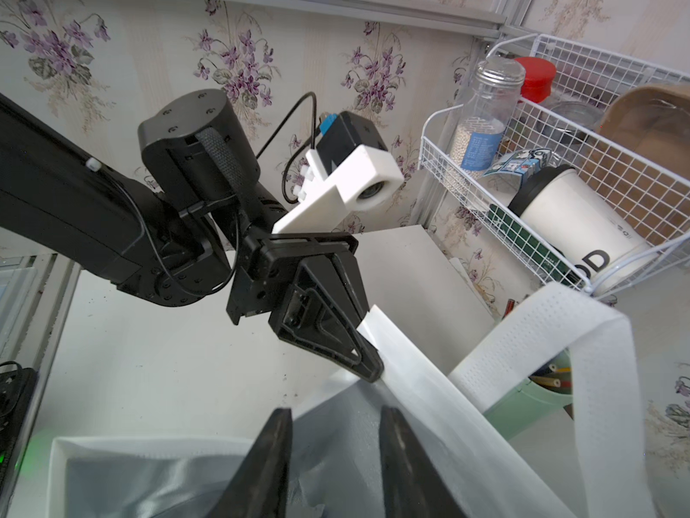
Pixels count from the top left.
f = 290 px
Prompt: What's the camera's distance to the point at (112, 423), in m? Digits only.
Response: 0.344

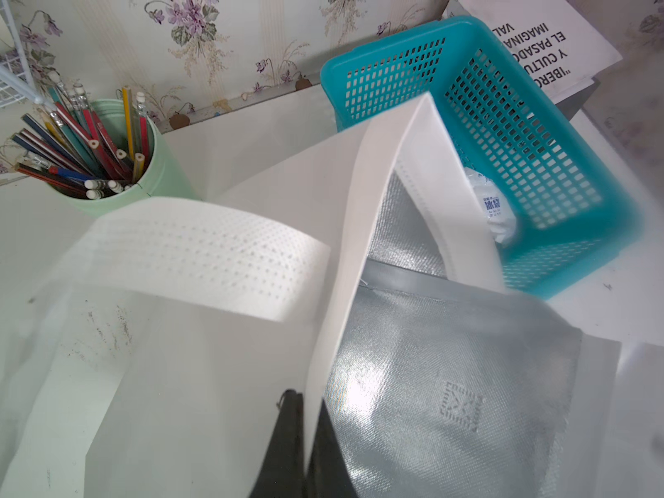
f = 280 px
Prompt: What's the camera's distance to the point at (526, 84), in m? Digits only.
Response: 0.388

